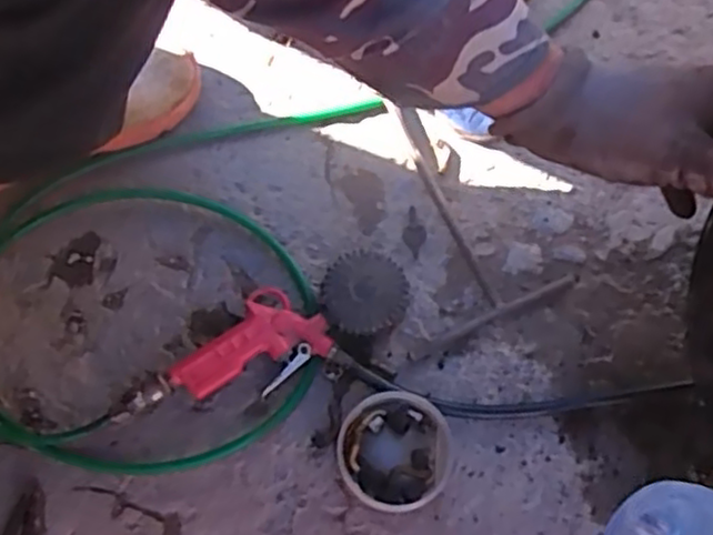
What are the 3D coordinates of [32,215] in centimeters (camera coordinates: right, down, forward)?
(-27.4, -4.4, 63.7)

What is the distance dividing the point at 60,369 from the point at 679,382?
49.8 centimetres

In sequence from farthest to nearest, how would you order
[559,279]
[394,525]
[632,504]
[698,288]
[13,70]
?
[559,279], [394,525], [13,70], [698,288], [632,504]

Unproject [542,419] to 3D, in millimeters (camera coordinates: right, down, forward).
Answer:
(149, 121, 601)

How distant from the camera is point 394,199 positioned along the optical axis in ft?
2.181

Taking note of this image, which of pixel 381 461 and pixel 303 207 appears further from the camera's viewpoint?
pixel 303 207

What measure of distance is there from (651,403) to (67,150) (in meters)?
0.505

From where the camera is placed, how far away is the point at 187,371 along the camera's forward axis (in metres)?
0.590

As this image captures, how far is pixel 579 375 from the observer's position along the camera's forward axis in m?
0.612

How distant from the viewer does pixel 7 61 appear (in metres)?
0.487

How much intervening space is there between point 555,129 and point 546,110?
0.039 feet

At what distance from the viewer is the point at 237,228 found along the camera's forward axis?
649 millimetres

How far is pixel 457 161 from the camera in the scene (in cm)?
68.1

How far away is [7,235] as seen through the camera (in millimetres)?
631

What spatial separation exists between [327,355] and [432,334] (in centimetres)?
9.1

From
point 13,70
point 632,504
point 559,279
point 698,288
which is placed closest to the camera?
point 632,504

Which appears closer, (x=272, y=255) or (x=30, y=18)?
(x=30, y=18)

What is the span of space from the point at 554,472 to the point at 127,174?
0.435 m

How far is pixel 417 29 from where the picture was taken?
35.8cm

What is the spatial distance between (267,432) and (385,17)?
353 mm

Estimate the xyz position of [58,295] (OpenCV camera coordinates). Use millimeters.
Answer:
(-250, 24, 629)

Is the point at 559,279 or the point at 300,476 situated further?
the point at 559,279

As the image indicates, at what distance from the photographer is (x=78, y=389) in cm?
60.2
